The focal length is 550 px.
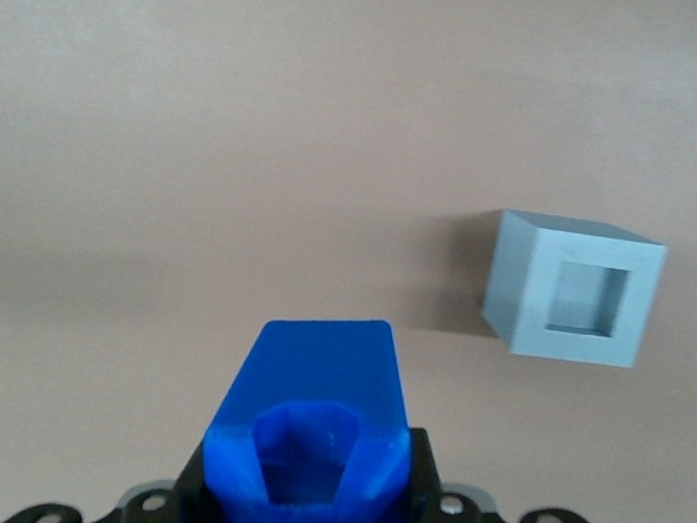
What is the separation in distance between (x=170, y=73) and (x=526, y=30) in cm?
26.5

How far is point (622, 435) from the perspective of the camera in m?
0.489

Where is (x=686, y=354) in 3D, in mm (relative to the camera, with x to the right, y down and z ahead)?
(295, 81, 471)

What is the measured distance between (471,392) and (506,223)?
153mm

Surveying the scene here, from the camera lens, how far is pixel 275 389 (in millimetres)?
142

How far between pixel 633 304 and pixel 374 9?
27.8cm

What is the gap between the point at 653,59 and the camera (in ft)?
1.338

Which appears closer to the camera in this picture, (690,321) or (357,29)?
(357,29)

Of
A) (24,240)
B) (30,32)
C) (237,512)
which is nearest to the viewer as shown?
(237,512)

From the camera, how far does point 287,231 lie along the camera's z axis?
0.434 meters

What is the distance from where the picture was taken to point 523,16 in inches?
15.65

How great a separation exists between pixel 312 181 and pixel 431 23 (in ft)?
0.477

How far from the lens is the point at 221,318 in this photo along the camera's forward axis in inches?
17.74

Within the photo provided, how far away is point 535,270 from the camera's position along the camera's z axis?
36.5cm

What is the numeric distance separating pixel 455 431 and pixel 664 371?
0.627ft

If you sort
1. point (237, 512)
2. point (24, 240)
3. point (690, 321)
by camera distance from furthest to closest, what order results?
point (690, 321), point (24, 240), point (237, 512)

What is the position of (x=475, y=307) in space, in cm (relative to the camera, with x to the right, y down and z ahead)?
(10.5, 3.8, 45.5)

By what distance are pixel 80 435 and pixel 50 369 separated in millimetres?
64

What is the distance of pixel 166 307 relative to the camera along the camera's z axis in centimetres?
44.7

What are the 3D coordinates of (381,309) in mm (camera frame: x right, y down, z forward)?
(27, 40, 453)

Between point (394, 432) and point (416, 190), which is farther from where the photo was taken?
point (416, 190)

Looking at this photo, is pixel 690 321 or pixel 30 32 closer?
pixel 30 32

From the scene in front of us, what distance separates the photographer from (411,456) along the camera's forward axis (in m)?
0.126
